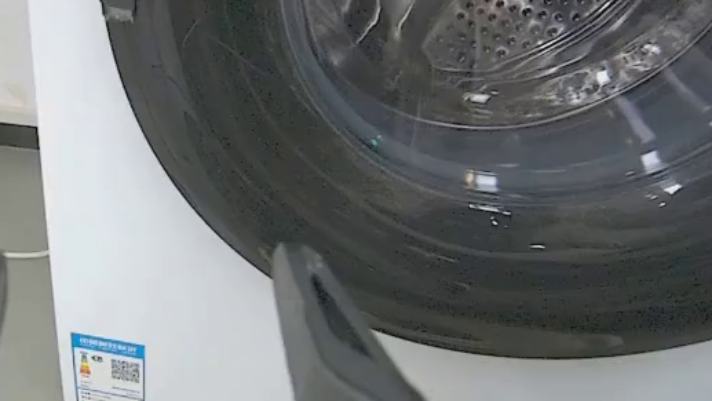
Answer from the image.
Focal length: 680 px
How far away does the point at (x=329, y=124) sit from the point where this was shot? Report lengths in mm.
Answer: Approximately 450 mm.
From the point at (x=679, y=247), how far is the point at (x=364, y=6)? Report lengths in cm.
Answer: Approximately 23.1 cm.
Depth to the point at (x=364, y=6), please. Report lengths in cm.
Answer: Approximately 43.9 cm.
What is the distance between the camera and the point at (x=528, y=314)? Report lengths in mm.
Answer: Approximately 465 mm.
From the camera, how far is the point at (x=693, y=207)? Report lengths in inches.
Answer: Approximately 17.6 in.
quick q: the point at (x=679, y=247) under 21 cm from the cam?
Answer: No.
